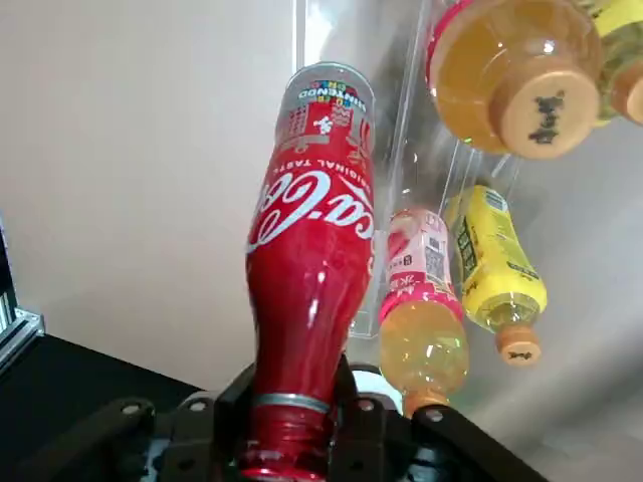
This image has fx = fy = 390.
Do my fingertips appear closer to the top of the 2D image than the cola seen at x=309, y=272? no
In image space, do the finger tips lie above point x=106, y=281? no
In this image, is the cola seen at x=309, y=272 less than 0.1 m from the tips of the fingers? yes
